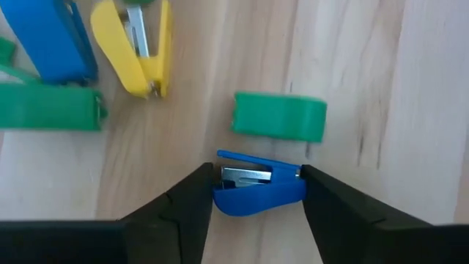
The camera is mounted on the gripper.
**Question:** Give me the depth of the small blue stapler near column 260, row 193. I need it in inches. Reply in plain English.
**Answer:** As far as I can tell, the small blue stapler near column 260, row 193 is 3.8 in from the camera.

